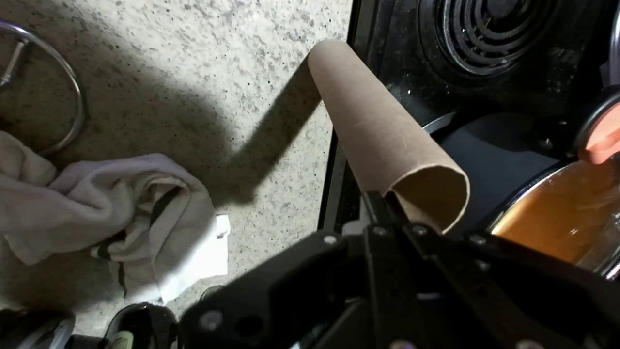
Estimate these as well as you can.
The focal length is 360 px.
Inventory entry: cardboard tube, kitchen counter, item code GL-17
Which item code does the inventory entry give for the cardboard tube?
The item code for the cardboard tube is GL-17.
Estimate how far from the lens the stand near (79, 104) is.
13.8 inches
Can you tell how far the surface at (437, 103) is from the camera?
17.1 inches
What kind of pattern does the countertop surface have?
The countertop is pale with a pattern of darker speckles.
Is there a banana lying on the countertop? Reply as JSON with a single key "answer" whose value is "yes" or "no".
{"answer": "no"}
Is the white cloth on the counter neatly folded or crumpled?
Crumpled
